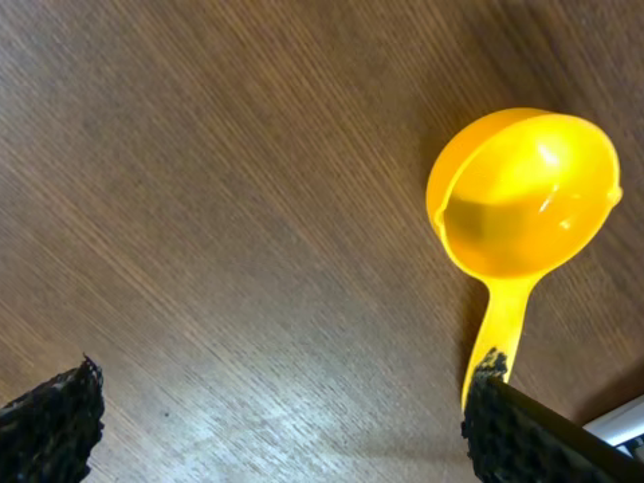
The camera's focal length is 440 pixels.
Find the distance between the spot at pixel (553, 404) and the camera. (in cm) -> 23.5 centimeters
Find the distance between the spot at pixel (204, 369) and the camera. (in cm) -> 20.3 centimeters
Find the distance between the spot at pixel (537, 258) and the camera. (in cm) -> 17.8 centimeters
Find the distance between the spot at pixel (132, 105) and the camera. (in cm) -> 16.3 centimeters
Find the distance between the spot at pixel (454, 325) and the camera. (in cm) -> 21.2 centimeters
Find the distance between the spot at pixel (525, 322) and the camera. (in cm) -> 21.7 centimeters
